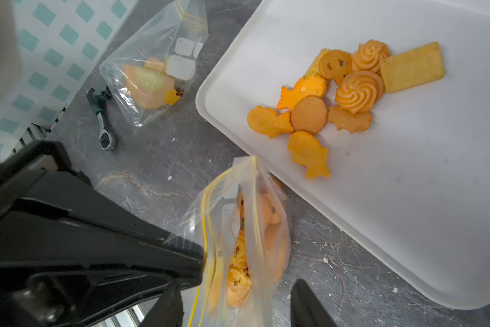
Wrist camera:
Prompt: Is the tray located at x=436, y=188 sitting left or right of the fingertips?
Response: Right.

Prompt: Advance the TCP 300 millimeters along its approach direction: would it remain short of the tray located at x=436, y=188?
Response: Nope.

